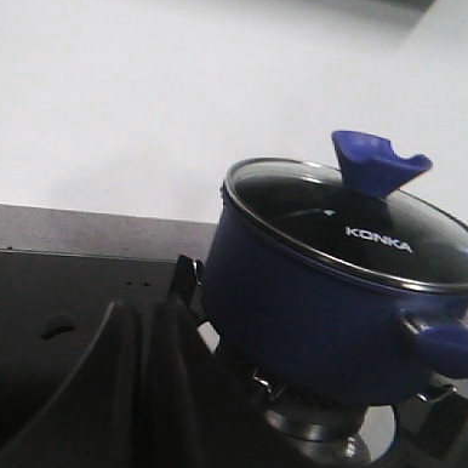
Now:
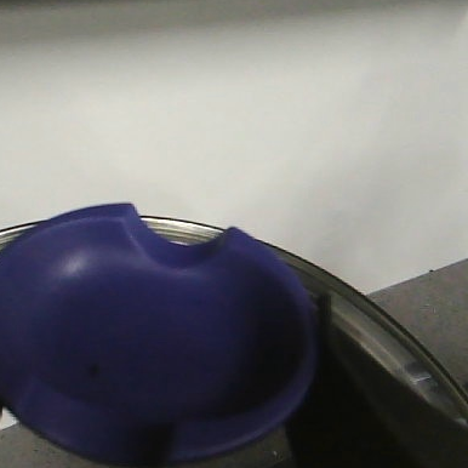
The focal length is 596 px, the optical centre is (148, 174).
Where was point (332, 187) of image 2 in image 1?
[287, 128]
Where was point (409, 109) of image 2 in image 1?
[353, 90]
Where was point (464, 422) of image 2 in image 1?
on the gripper
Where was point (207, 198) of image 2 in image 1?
[196, 98]
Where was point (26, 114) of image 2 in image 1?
out of view
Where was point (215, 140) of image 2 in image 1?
[209, 57]
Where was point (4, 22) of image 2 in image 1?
out of view
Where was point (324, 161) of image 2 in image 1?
[283, 105]
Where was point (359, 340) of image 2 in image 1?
on the gripper
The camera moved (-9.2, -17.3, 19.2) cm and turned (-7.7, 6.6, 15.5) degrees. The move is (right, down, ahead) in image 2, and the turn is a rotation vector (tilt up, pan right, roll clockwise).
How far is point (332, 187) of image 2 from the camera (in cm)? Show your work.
Same point in image 1: (287, 128)
Lens distortion: small
Without the rotation = (287, 128) rotated by (7.7, -6.6, -15.5) degrees = (191, 22)
Parallax in y = 22 - 187 = -165 px
Pixels from centre = 22 - 174 = -152 px
Depth = (focal length × move down - pixels from centre × move ahead) / parallax = (596 × (-17.3) - (-152) × 19.2) / (-165) = (-10310.8 - (-2918.4)) / (-165) = -7392.4 / (-165) = 44.8 cm
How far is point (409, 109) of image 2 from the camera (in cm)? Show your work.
Same point in image 1: (353, 90)
Lens distortion: small
Without the rotation = (353, 90) rotated by (7.7, -6.6, -15.5) degrees = (245, -33)
Parallax in x = 245 - 409 = -164 px
Pixels from centre = 245 - 148 = 97 px
Depth = (focal length × move right - pixels from centre × move ahead) / parallax = (596 × (-9.2) - 97 × 19.2) / (-164) = (-5483.2 - 1862.4) / (-164) = -7345.6 / (-164) = 44.8 cm
